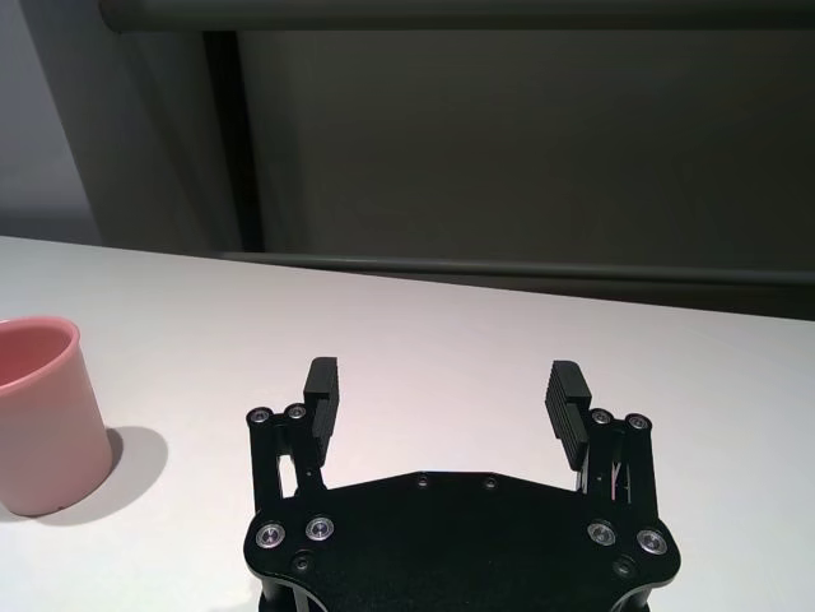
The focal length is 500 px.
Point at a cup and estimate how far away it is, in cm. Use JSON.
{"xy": [42, 413], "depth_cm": 22.8}
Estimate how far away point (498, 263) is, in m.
0.803
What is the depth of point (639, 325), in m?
0.406
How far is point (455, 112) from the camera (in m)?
0.836
